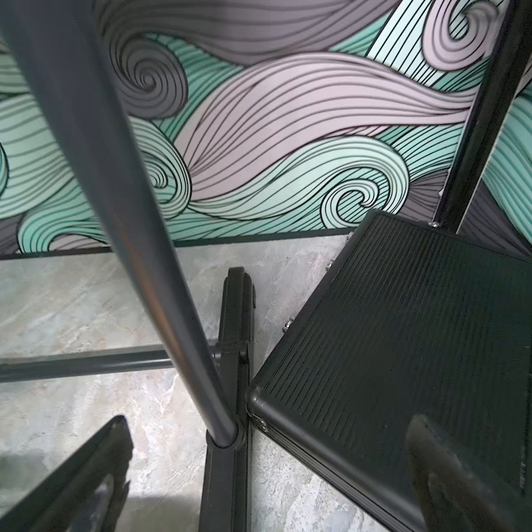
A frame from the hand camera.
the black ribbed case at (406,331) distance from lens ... 28.8 cm.
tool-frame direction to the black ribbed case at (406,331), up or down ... Down.
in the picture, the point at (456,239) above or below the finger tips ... Above.
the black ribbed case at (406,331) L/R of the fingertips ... Right.
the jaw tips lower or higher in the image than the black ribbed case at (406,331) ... Lower.
